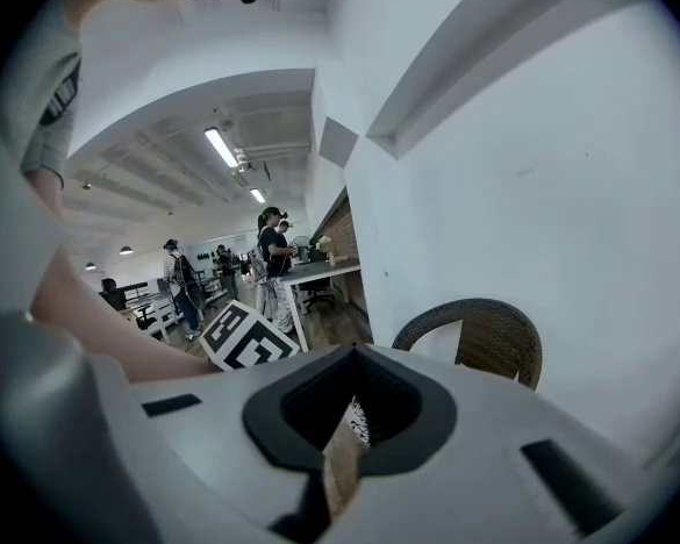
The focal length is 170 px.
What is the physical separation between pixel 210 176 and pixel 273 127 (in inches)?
108.46

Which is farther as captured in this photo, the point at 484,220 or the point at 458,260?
the point at 458,260

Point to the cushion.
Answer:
(355,422)

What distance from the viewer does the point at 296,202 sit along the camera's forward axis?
5.220 m

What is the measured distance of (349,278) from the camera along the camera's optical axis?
8.248 feet

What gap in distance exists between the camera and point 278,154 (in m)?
2.693

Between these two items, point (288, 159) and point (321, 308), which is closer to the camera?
point (321, 308)

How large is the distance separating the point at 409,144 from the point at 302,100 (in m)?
2.280

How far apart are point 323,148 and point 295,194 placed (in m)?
4.646

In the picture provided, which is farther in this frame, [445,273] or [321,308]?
[321,308]

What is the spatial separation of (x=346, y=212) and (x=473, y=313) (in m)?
1.696

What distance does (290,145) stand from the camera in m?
2.547

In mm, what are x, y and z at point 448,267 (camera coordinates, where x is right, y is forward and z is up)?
(449, 651, 12)

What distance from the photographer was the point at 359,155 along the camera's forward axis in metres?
0.804

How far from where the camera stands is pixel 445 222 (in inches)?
23.83

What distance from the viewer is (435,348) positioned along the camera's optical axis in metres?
0.730

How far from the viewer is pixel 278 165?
138.06 inches

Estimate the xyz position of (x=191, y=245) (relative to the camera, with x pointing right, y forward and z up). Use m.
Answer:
(-5.212, 5.110, 0.822)
